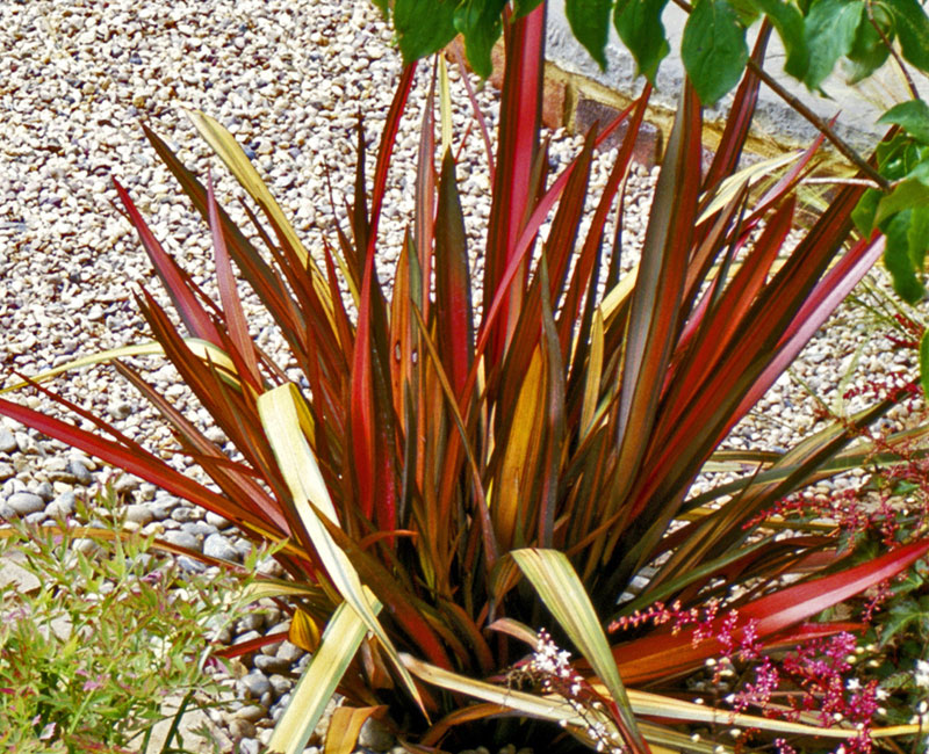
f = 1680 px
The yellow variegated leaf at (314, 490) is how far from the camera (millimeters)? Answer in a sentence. Looking through the camera, the yellow variegated leaf at (314, 490) is about 1967 millimeters away.
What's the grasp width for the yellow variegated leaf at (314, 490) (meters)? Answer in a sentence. The yellow variegated leaf at (314, 490) has a width of 0.042 meters.
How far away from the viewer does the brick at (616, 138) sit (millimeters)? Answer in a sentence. Measured from the camera, the brick at (616, 138) is 3364 millimeters away.
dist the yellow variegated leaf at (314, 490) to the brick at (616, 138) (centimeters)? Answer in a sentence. The yellow variegated leaf at (314, 490) and the brick at (616, 138) sit about 160.0 centimeters from each other.
